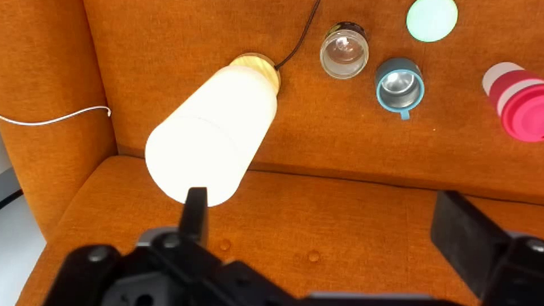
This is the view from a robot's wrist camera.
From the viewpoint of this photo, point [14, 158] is 986 mm away.
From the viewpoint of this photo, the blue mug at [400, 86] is 810 mm away.
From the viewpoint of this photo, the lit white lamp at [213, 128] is 563 mm away.
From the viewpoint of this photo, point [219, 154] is 574 mm away.
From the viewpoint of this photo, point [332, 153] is 977 mm away.
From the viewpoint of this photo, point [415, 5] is 782 mm away.
